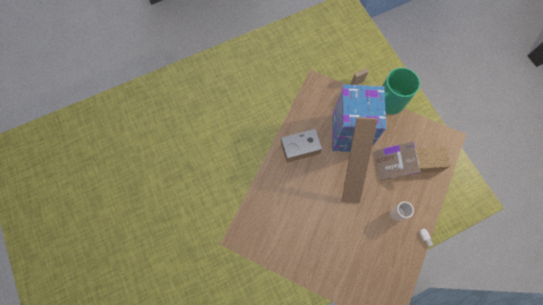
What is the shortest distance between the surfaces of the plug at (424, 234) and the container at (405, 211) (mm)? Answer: 46 millimeters.
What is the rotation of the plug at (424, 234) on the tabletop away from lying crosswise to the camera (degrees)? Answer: 68 deg.
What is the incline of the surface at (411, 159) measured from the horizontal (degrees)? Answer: 33 deg.
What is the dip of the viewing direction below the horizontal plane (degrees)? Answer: 71 deg.
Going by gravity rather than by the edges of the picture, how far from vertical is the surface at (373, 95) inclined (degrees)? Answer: 90 deg.
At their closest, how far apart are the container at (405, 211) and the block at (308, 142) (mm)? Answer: 221 millimeters.
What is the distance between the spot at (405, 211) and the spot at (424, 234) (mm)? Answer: 68 millimeters.
